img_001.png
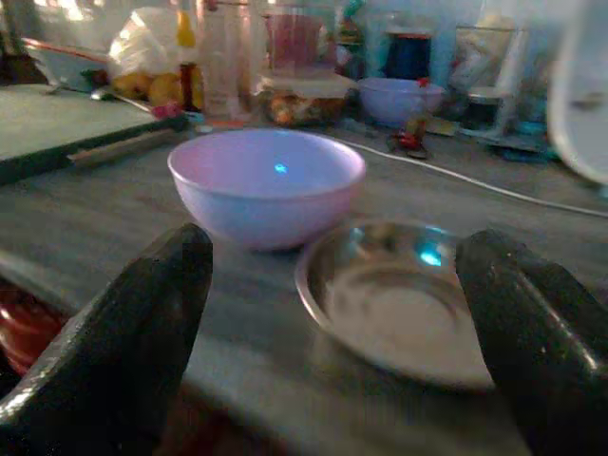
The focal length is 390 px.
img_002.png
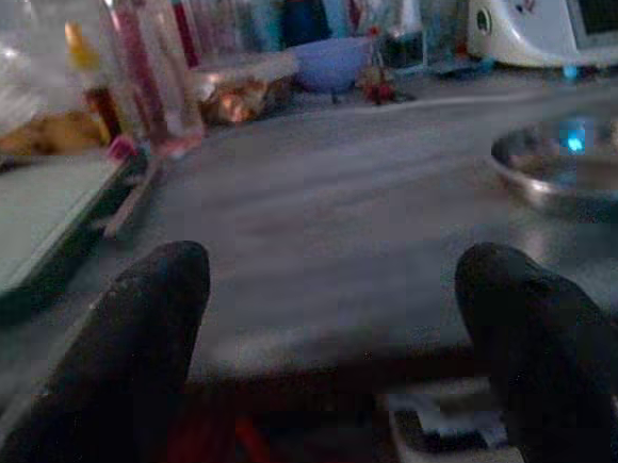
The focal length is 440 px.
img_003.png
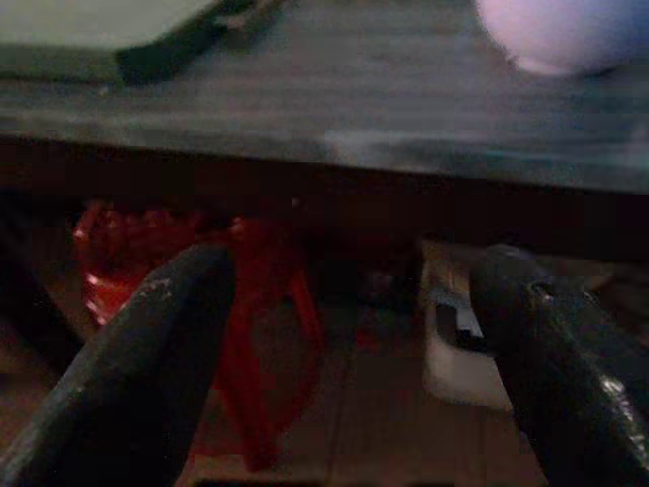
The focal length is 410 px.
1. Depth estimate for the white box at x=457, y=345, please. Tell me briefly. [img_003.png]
The white box at x=457, y=345 sits 752 millimeters from the camera.
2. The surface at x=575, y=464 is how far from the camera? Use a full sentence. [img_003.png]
The distance between the lens and the surface at x=575, y=464 is 62 millimeters.
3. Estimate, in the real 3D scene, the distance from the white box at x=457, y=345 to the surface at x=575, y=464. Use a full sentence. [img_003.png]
The white box at x=457, y=345 and the surface at x=575, y=464 sit about 734 millimeters from each other.
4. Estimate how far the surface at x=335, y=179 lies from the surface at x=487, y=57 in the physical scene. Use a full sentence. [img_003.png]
The segment joining the surface at x=487, y=57 and the surface at x=335, y=179 has a length of 143 millimeters.
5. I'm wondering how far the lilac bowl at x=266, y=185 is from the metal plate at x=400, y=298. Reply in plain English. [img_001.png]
Straight-line distance, the metal plate at x=400, y=298 to the lilac bowl at x=266, y=185: 177 millimeters.
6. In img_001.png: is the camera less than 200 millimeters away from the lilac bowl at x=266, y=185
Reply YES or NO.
NO
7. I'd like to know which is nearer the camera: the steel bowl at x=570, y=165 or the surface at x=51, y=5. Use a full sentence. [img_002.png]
Between the steel bowl at x=570, y=165 and the surface at x=51, y=5, the one more in the foreground is the steel bowl at x=570, y=165.
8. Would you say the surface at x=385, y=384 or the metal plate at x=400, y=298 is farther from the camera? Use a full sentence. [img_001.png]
Comparing the surface at x=385, y=384 with the metal plate at x=400, y=298, the object at greater depth is the metal plate at x=400, y=298.
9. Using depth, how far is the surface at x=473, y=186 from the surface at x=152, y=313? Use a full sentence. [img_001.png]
Taking depth into account, the surface at x=473, y=186 and the surface at x=152, y=313 are 417 millimeters apart.
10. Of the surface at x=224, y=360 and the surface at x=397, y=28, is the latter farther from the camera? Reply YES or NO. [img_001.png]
YES
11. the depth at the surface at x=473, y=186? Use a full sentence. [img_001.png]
The surface at x=473, y=186 has a depth from the camera of 421 millimeters.
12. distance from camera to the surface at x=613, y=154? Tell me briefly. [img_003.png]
The surface at x=613, y=154 sits 194 millimeters from the camera.
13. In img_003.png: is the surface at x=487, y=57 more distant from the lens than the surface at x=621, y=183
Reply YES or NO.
YES
